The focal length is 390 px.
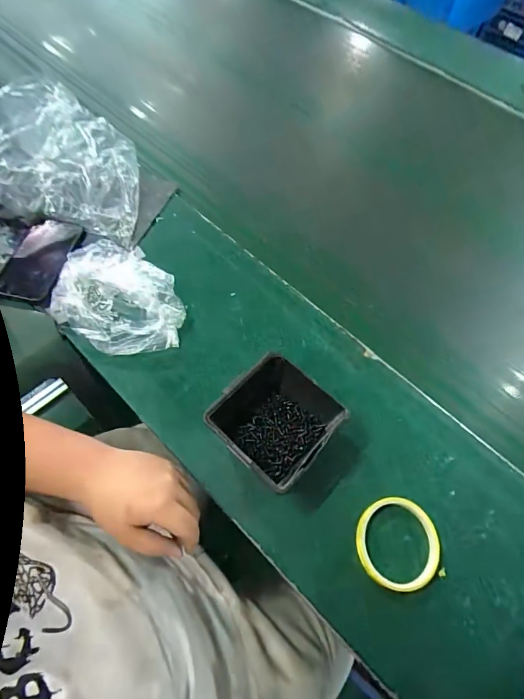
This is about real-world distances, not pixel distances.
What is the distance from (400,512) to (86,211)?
61.6 centimetres

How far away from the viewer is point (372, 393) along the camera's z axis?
517 millimetres

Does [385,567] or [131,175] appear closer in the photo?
[385,567]

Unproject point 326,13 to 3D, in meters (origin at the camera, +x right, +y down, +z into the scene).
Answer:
(0.202, -1.059, 1.232)

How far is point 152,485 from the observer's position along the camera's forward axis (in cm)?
38.2

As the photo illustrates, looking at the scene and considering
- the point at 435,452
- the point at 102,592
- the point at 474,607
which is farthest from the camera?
the point at 435,452

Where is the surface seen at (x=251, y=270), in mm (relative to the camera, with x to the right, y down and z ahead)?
(-16, -122, 607)

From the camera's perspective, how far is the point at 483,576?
42.0cm

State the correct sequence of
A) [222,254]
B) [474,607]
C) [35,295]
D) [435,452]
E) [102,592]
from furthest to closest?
[222,254]
[35,295]
[435,452]
[474,607]
[102,592]

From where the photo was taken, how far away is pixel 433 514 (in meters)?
0.446

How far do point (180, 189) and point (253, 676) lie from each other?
71.8 cm

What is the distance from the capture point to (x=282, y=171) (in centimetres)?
162.3

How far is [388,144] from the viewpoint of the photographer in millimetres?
1449

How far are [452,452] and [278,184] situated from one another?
4.897 ft

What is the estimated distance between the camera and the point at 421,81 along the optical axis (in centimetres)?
119.4

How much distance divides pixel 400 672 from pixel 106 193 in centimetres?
74.8

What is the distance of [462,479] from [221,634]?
13.39 inches

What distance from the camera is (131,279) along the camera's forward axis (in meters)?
0.546

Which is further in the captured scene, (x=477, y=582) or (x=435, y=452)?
(x=435, y=452)

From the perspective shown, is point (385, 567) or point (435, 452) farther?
point (435, 452)

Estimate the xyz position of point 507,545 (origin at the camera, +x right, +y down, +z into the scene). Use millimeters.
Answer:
(274, 219, 436)

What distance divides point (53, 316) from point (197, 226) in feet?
0.867

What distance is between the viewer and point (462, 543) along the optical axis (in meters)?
0.434
